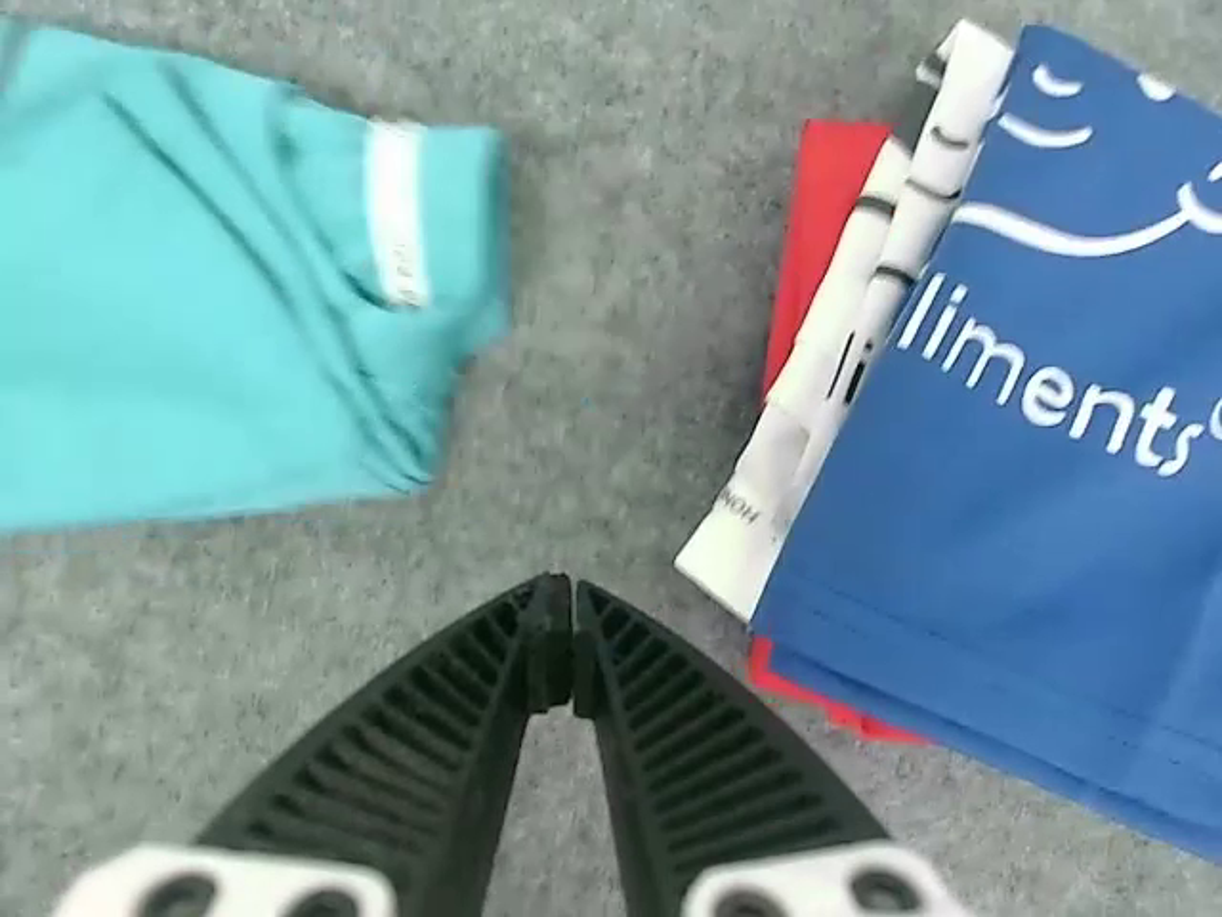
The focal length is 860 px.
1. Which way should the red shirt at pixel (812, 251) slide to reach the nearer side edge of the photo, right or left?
right
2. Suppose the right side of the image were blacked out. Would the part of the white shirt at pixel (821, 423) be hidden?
yes
